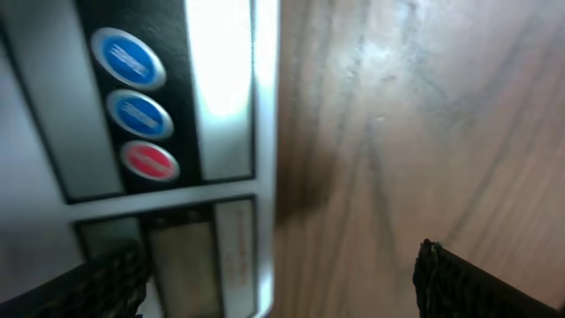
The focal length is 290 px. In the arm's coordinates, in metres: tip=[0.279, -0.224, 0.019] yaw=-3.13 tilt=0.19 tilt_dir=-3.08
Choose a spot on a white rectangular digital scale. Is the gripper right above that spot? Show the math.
White rectangular digital scale: at (222, 88)
Going straight down, the gripper lands at: (273, 228)
Gap right in the picture ≈ -0.015 m
Gap up in the picture ≈ 0.055 m
Picture right, in the arm's axes = (cos(yaw), sin(yaw)) = (cos(-3.13), sin(-3.13)) = (-1.000, -0.012)
Picture up, in the arm's axes = (-sin(yaw), cos(yaw)) = (0.012, -1.000)
Move = gap right × picture right + gap up × picture up = -0.015 × (-1.000, -0.012) + 0.055 × (0.012, -1.000) = (0.016, -0.055) m
Goal = tip + move = (0.279, -0.224) + (0.016, -0.055) = (0.295, -0.279) m
Distance to move = √(0.016² + (-0.055)²) = 0.057 m
Lined up (within 0.02 m)? 0.057 ≥ 0.02, so no
